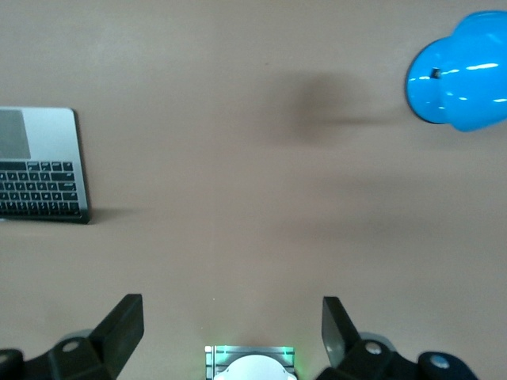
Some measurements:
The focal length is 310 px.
planar gripper move to the lamp (centimeters; use signs: + is left and up) ... [-21.3, 15.5]
end effector approach distance the lamp (centimeters) ... 15.7
